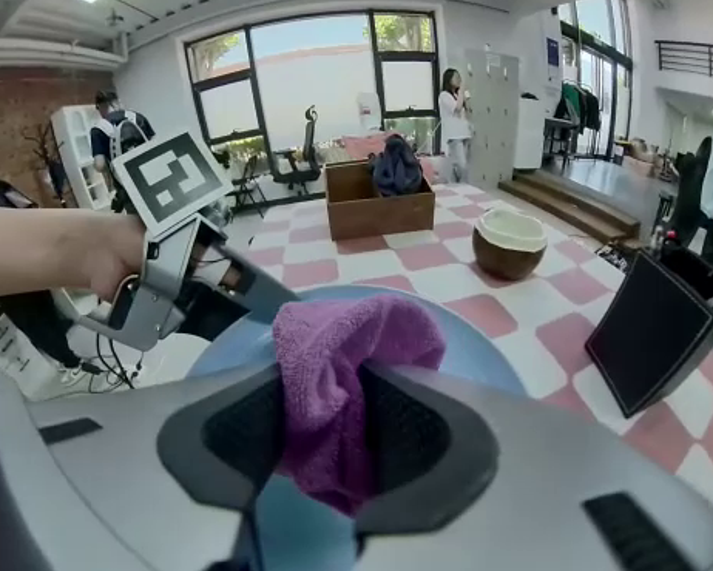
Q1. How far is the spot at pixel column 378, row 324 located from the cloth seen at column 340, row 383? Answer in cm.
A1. 3.0

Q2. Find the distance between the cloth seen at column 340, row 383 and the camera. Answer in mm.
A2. 96

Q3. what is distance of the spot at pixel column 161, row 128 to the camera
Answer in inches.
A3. 80.5

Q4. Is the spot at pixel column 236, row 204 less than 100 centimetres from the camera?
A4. no

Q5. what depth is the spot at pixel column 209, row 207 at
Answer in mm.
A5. 146

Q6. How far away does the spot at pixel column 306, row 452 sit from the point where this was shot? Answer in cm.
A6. 9.9

